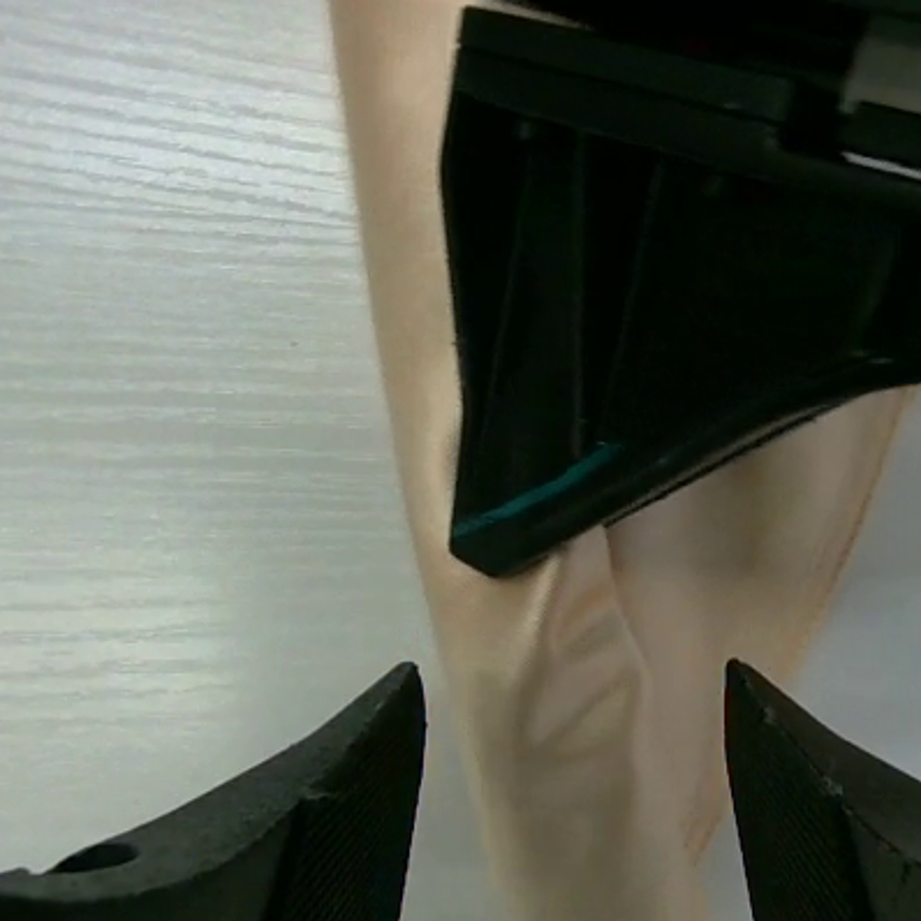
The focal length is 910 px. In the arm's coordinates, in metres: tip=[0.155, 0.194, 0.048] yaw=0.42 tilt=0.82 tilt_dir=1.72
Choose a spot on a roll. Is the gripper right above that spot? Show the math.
Roll: pixel (586, 764)
Where the gripper would land: (550, 668)
Gap right in the image ≈ 0.008 m
Gap up in the image ≈ -0.020 m
Image right, in the arm's axes = (cos(yaw), sin(yaw)) = (cos(0.42), sin(0.42)) = (0.913, 0.408)
Image up, in the arm's axes = (-sin(yaw), cos(yaw)) = (-0.408, 0.913)
Move = gap right * image right + gap up * image up = 0.008 * (0.913, 0.408) + (-0.020) * (-0.408, 0.913) = (0.015, -0.015) m
Target = tip + move = (0.155, 0.194) + (0.015, -0.015) = (0.170, 0.179) m
Distance to move = sqrt(0.015^2 + (-0.015)^2) = 0.021 m
Lined up (within 0.02 m)? 0.021 >= 0.02, so no
